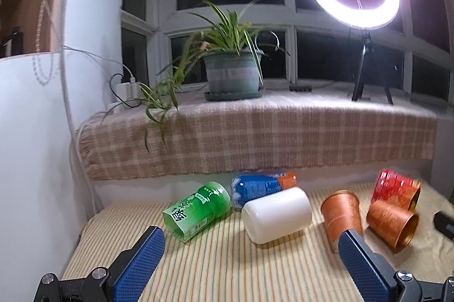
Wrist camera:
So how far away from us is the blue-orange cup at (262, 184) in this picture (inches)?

14.9

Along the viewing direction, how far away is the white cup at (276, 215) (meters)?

0.299

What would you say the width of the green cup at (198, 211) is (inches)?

2.3

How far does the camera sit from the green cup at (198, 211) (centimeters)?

32.5

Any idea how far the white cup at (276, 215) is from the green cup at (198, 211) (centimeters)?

12.3

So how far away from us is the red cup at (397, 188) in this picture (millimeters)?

321

